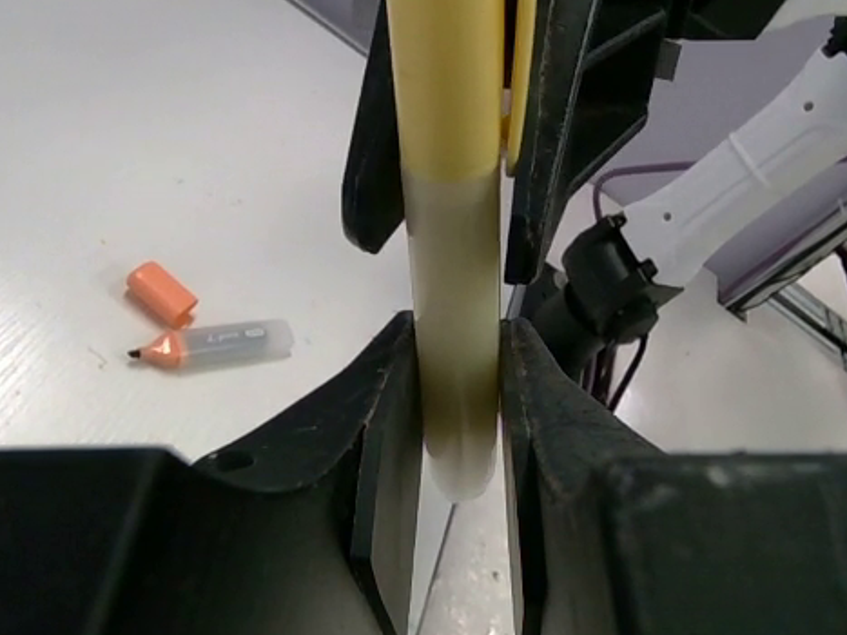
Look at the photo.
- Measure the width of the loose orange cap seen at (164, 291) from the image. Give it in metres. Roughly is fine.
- It's about 0.03 m across.
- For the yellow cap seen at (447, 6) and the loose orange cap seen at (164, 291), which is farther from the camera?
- The loose orange cap.
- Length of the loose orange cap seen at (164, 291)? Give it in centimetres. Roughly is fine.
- It's about 4 cm long.
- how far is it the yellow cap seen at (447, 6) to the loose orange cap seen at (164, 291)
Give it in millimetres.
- Around 405 mm.
